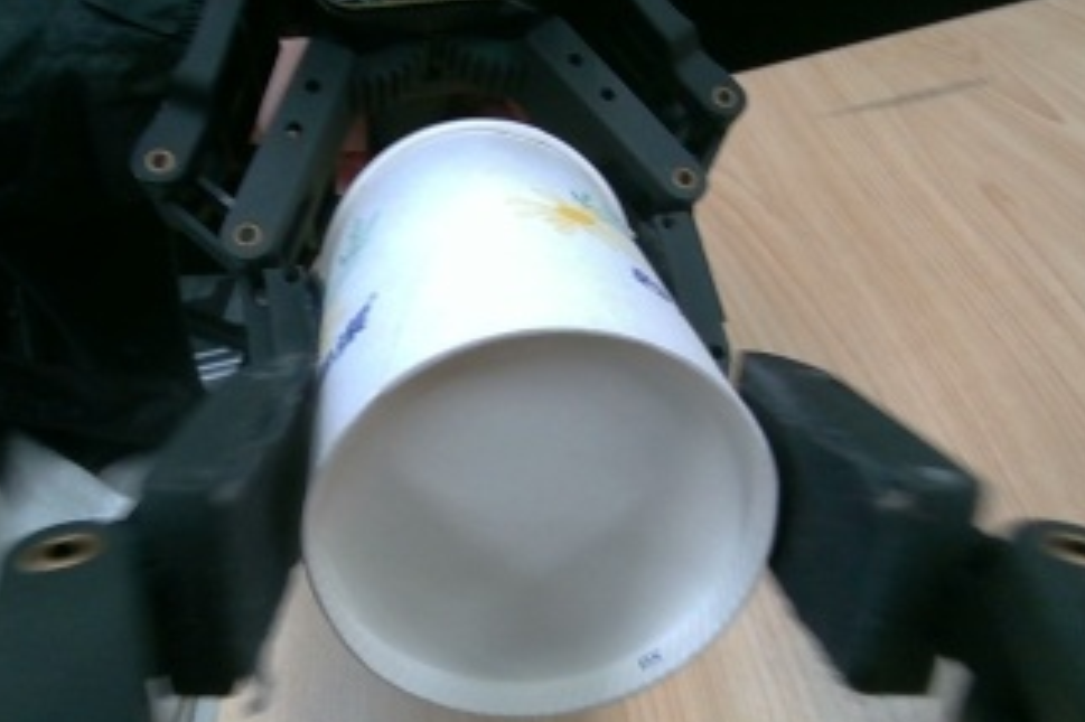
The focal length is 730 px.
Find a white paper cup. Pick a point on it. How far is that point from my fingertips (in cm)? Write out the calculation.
Where the fingertips would meet: pixel (519, 407), depth ~ 11.2 cm
White paper cup: pixel (539, 505), depth ~ 7.9 cm
Forward = object depth - fingertip depth = 7.9 - 11.2 = -3.3 cm
Right of the fingertips ~ 0.0 cm
Down from the fingertips ~ 0.9 cm
Distance = sqrt(forward**2 + right**2 + down**2) = sqrt((-3.3)**2 + 0.0**2 + 0.9**2) = 3.4 cm
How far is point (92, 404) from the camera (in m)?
0.32
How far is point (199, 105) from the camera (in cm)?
13.9
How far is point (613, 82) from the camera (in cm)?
15.1
